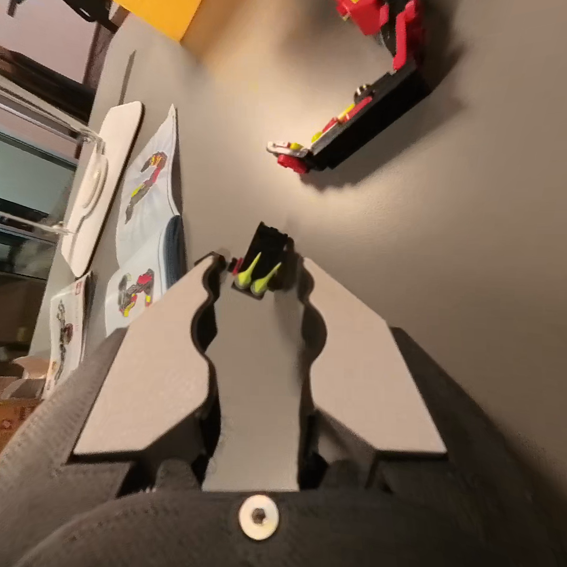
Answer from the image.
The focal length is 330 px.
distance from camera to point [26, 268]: 4.465 m
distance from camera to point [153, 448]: 0.061 m
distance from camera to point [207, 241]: 0.222 m
